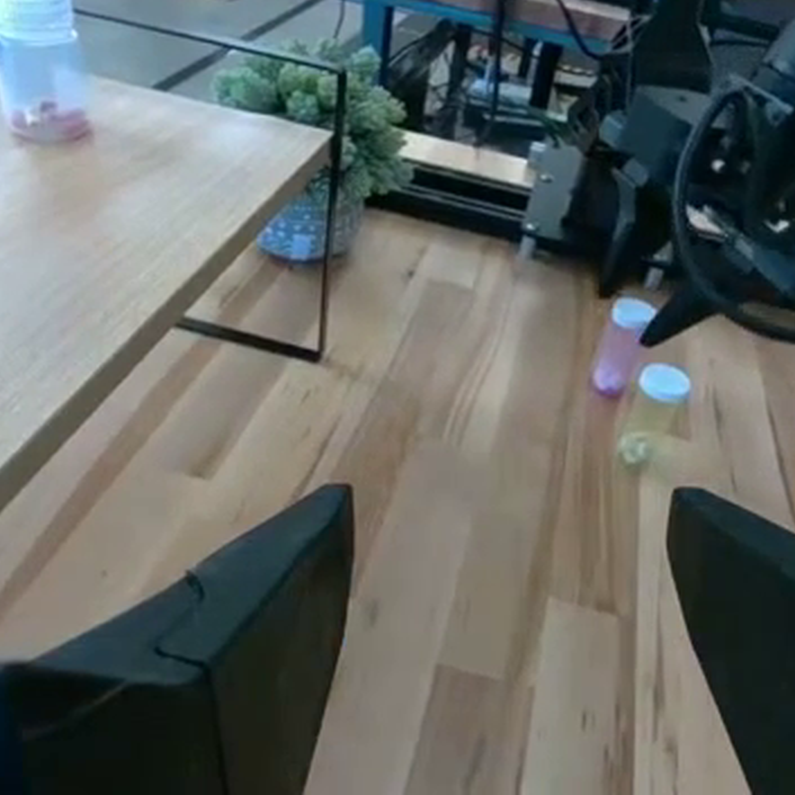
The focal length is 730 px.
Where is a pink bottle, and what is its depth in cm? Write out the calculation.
Position in the image: (631, 311)
Opposite edges: (605, 395), (636, 301)
Span in the image = sqrt((636 - 605)^2 + (395 - 301)^2) = 99 px
Real span ≈ 6.5 cm
Distance from the camera = focal length * real span / span in the image = 730 * 6.5 / 99 = 47.9 cm
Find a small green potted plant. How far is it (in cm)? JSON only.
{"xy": [271, 86], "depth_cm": 46.8}
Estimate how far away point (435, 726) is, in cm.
29.3
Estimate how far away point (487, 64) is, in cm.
274.8
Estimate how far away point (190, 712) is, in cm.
5.2
